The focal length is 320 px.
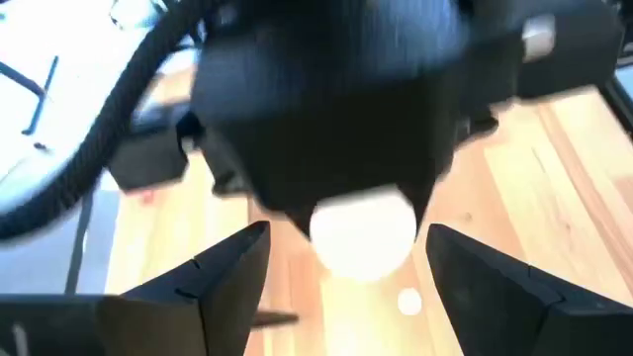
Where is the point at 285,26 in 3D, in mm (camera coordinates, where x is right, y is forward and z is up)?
(-8, 75, 36)

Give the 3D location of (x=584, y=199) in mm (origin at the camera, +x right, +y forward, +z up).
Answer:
(362, 432, -24)

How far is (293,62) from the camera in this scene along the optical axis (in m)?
0.07

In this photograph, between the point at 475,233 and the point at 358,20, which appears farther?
the point at 475,233

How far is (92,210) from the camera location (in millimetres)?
1789

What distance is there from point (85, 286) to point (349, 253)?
190.8 centimetres

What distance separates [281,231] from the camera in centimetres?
53.0

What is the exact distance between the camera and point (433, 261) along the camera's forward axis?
9.8 cm

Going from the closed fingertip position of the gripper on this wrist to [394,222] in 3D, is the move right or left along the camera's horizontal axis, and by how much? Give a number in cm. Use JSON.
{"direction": "right", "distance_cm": 2.4}

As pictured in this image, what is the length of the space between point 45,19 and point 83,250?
2.47 metres

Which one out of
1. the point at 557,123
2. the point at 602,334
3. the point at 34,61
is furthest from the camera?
the point at 34,61

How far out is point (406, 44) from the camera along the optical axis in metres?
0.07

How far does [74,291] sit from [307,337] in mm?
1685

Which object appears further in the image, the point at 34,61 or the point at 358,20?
the point at 34,61

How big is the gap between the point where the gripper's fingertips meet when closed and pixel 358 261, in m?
0.05

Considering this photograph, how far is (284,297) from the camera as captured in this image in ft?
1.59

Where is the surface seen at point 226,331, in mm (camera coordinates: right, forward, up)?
(-20, 71, -34)

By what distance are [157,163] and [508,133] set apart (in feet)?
1.71

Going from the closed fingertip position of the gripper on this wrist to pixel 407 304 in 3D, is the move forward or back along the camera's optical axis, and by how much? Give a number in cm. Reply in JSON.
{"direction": "forward", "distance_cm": 32.3}

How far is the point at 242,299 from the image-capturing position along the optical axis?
80mm

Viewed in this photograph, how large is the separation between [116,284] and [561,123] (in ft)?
2.19

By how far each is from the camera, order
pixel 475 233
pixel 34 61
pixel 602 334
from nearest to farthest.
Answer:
pixel 602 334 → pixel 475 233 → pixel 34 61

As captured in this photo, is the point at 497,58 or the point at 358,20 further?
the point at 497,58

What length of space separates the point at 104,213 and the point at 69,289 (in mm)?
408

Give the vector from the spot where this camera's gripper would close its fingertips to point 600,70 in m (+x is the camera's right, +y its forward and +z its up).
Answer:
(0.096, 0.010, 0.061)

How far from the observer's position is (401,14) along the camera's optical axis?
0.07m

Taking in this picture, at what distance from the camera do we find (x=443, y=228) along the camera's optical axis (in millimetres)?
96
